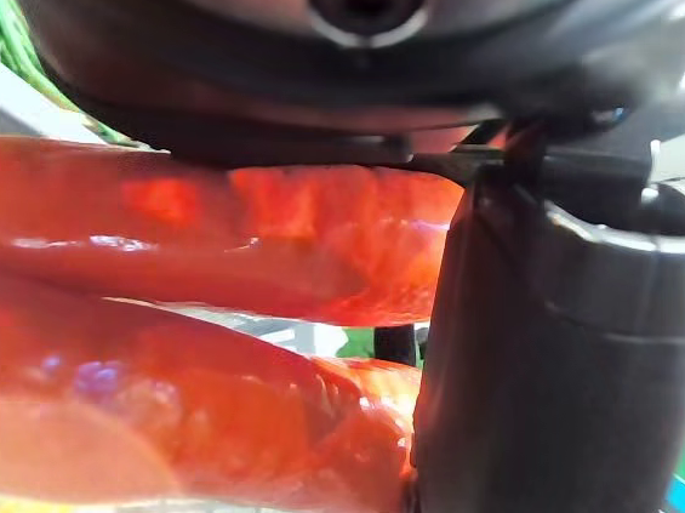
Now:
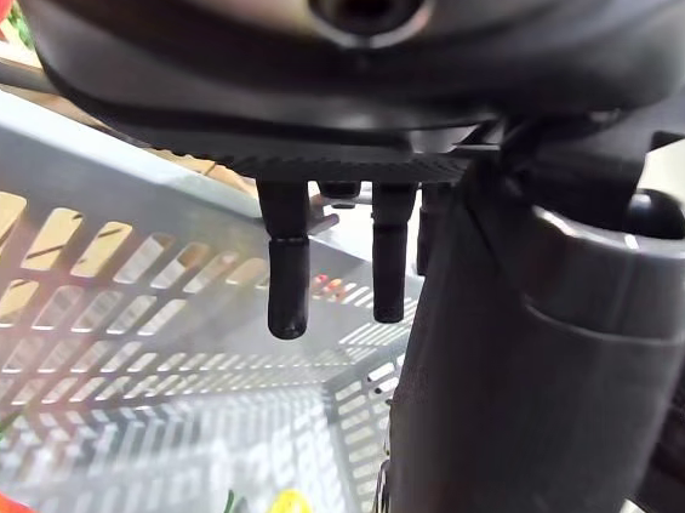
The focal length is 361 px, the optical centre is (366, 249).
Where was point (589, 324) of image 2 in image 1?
on the gripper
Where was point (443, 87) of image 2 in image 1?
on the gripper
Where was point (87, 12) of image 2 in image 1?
on the gripper
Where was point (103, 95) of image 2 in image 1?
on the gripper
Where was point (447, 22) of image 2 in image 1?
on the gripper
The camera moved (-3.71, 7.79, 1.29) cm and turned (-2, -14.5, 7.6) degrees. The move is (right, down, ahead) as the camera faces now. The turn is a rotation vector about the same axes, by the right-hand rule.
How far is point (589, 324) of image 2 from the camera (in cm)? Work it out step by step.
Match in image 1: it moves with the camera, so can't triangulate
Depth by eye: about 4.7 cm
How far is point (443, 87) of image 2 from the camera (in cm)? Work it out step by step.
Match in image 1: it moves with the camera, so can't triangulate
Depth by eye: about 4.8 cm
